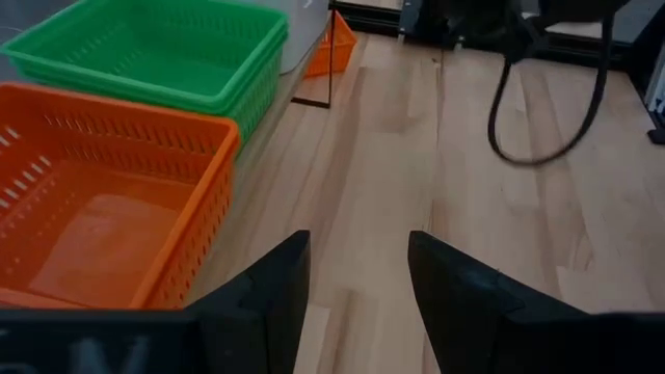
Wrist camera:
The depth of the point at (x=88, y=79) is 204 mm.
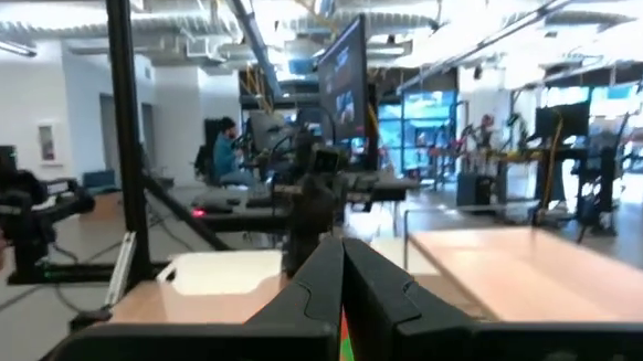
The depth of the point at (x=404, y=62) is 4705 mm.
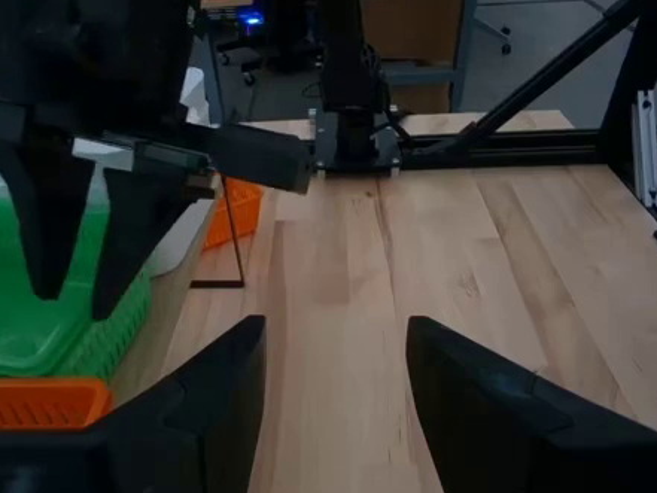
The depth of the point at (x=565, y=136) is 766 mm.
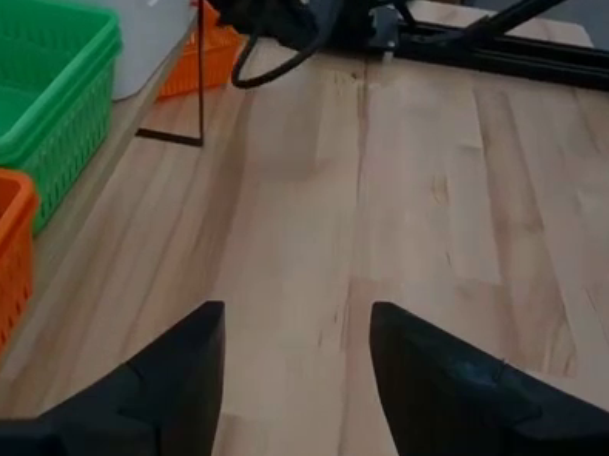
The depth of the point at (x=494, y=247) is 491 mm.
